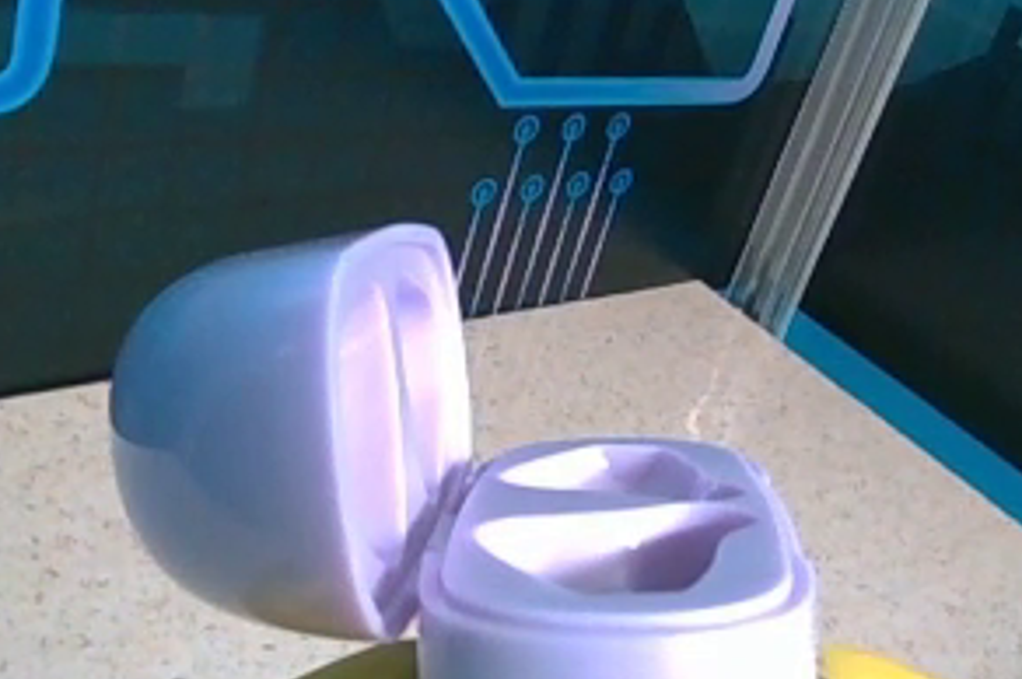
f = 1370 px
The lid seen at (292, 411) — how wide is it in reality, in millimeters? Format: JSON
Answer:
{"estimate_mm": 24}
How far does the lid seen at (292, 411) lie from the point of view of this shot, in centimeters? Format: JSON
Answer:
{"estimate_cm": 8}
